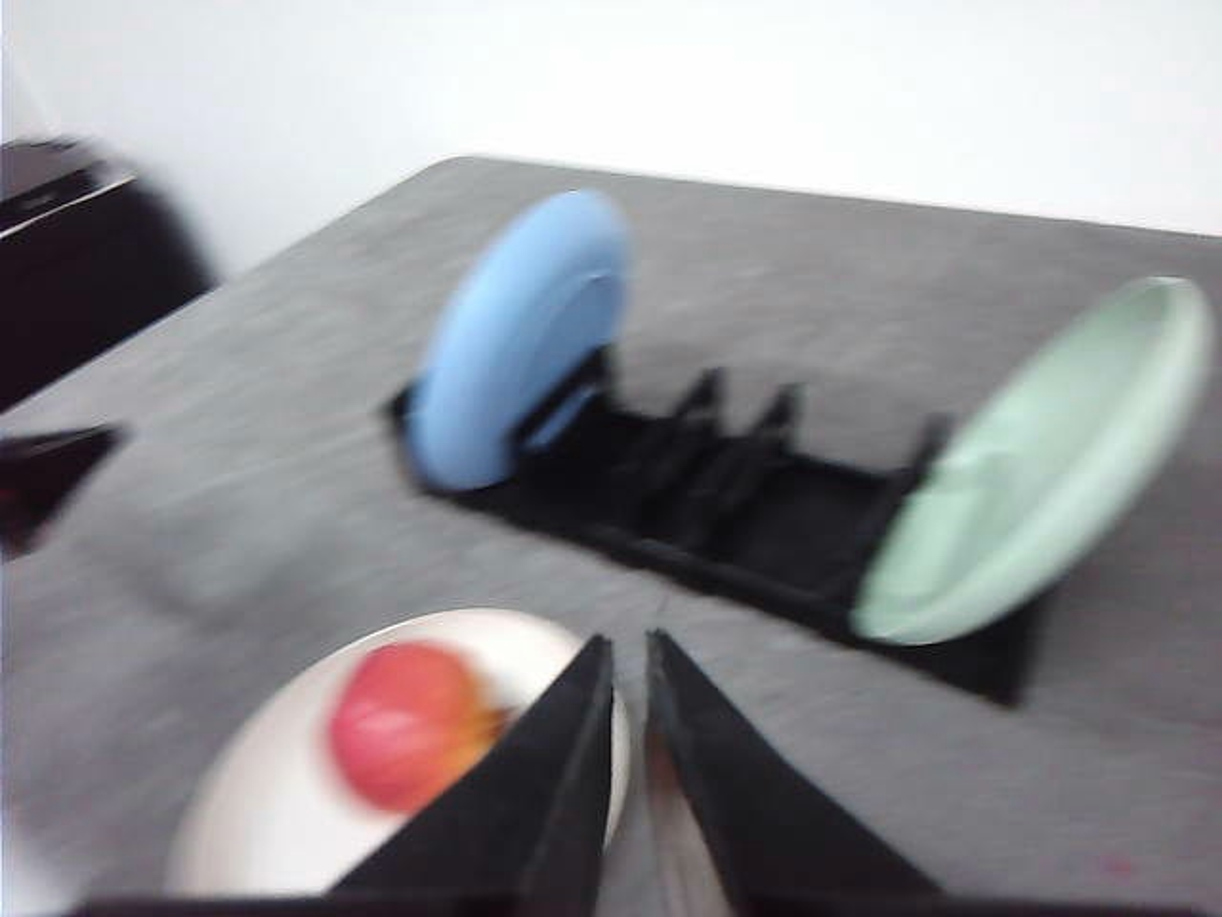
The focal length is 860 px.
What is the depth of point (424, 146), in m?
1.136
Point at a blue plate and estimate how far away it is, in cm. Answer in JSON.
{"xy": [541, 300], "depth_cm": 47.3}
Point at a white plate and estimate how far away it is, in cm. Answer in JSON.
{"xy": [273, 826], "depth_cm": 41.4}
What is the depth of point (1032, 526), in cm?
30.7
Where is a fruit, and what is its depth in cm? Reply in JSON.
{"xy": [413, 721], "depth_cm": 38.4}
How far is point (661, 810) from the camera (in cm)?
10.3
